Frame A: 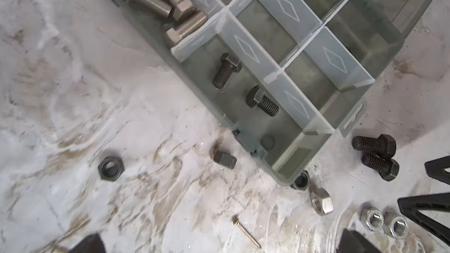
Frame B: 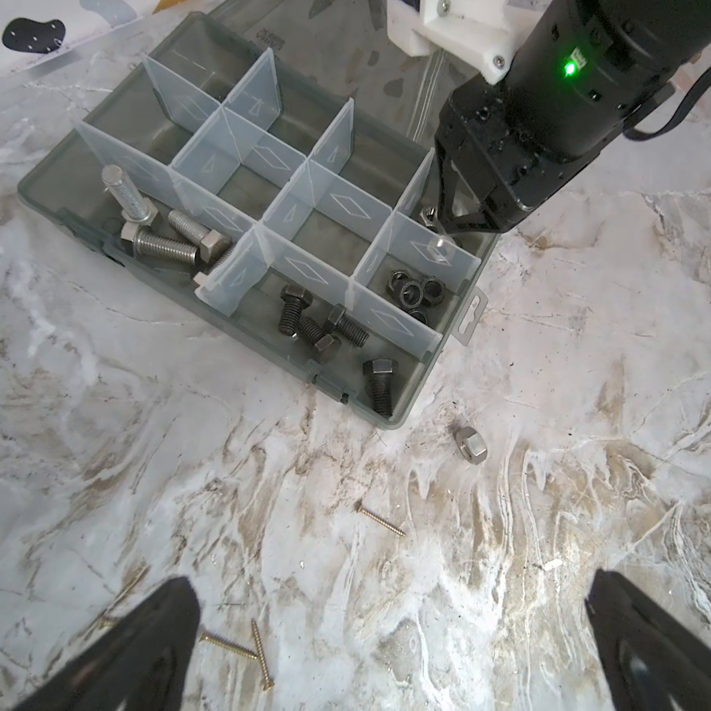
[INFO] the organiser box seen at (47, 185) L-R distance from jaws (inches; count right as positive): -9.4
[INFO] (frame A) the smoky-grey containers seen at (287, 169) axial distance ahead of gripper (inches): 5.3
